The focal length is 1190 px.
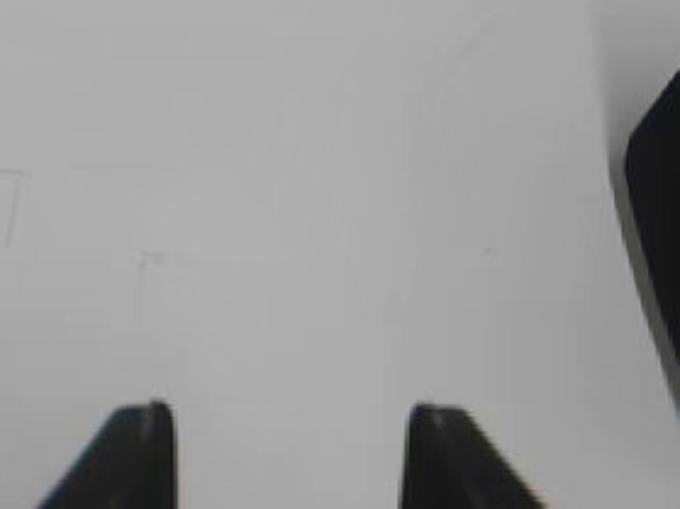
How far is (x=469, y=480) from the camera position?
4.05 inches

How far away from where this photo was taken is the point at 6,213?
0.42 meters

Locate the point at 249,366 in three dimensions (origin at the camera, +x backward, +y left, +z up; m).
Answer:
(-0.403, 0.030, -0.037)

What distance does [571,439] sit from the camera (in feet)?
1.31

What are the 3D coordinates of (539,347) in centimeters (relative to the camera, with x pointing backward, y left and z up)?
(-42.0, -6.9, -3.2)

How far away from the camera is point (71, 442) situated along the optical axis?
374 mm

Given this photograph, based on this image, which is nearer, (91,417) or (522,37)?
(91,417)

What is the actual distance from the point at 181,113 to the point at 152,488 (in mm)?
384

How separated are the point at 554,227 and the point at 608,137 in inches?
2.18

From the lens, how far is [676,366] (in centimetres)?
41.6

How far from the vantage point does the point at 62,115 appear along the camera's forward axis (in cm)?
45.9

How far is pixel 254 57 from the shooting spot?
497mm

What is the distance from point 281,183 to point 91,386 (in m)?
0.11

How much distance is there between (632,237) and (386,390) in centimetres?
11.2

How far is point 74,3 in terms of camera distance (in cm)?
49.8

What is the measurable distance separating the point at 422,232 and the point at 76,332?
13.2 centimetres

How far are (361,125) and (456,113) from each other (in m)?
0.04

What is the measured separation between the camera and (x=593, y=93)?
499 millimetres

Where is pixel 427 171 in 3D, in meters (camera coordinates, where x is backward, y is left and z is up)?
(-0.467, -0.034, 0.032)
